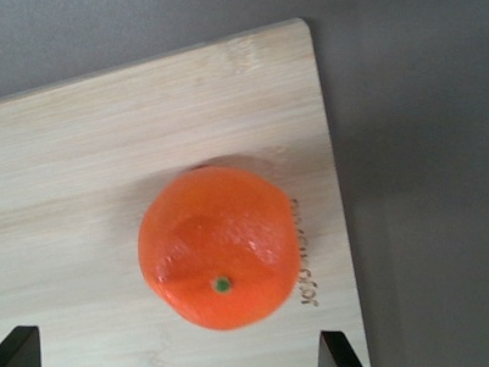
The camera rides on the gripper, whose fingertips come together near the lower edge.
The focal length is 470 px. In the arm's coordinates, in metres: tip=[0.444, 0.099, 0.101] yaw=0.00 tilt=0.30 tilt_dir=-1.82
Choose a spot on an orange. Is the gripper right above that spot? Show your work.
Orange: pixel (218, 239)
Going straight down, the gripper lands at: (192, 289)
Gap right in the image: about 0.012 m
Gap up in the image: about 0.024 m
Image right, in the arm's axes = (cos(yaw), sin(yaw)) = (cos(0.00), sin(0.00)) = (1.000, 0.000)
Image up, in the arm's axes = (-sin(yaw), cos(yaw)) = (0.000, 1.000)
Move = gap right * image right + gap up * image up = 0.012 * (1.000, 0.000) + 0.024 * (0.000, 1.000) = (0.012, 0.024) m
Goal = tip + move = (0.444, 0.099) + (0.012, 0.024) = (0.456, 0.123) m
Length of the move = sqrt(0.012^2 + 0.024^2) = 0.027 m
Lined up (within 0.02 m)? 0.027 >= 0.02, so no
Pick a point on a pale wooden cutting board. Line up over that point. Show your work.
Pale wooden cutting board: pixel (4, 206)
Going straight down, the gripper lands at: (192, 289)
Gap right in the image: about -0.107 m
Gap up in the image: about 0.012 m
Image right, in the arm's axes = (cos(yaw), sin(yaw)) = (cos(0.00), sin(0.00)) = (1.000, 0.000)
Image up, in the arm's axes = (-sin(yaw), cos(yaw)) = (0.000, 1.000)
Move = gap right * image right + gap up * image up = -0.107 * (1.000, 0.000) + 0.012 * (0.000, 1.000) = (-0.107, 0.012) m
Goal = tip + move = (0.444, 0.099) + (-0.107, 0.012) = (0.337, 0.111) m
Length of the move = sqrt((-0.107)^2 + 0.012^2) = 0.108 m
Lined up already (within 0.02 m)? 0.108 >= 0.02, so no
